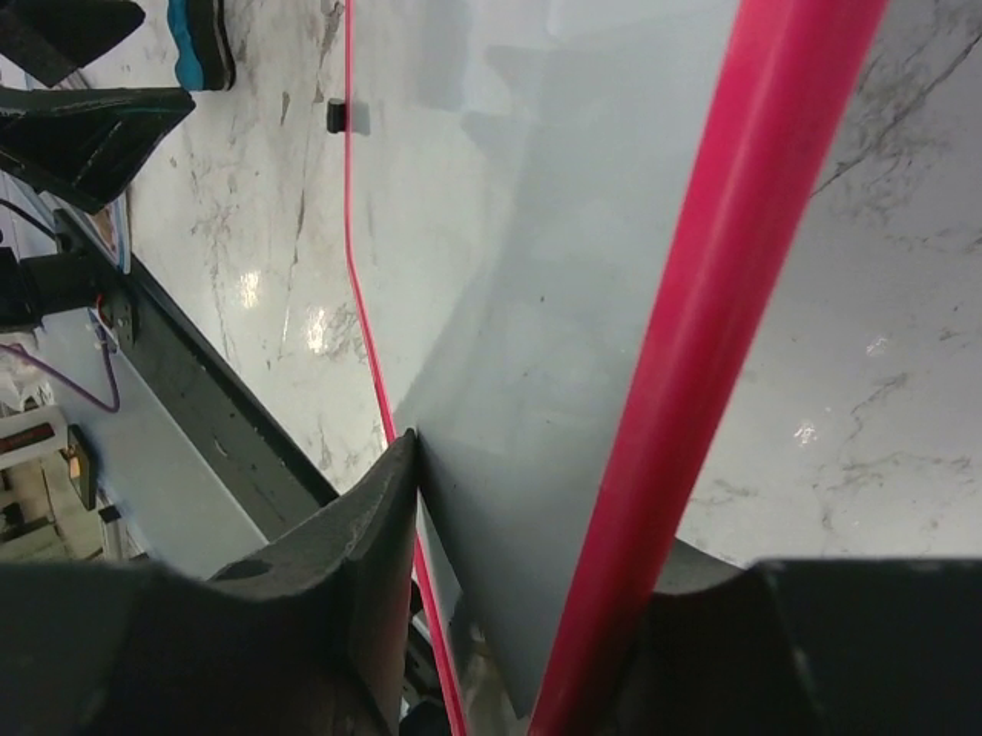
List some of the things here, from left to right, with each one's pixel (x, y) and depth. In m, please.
1. small black plastic part: [80, 454]; 0.992 m
2. blue shoe: [204, 62]; 0.370 m
3. small black plastic part: [336, 109]; 0.312 m

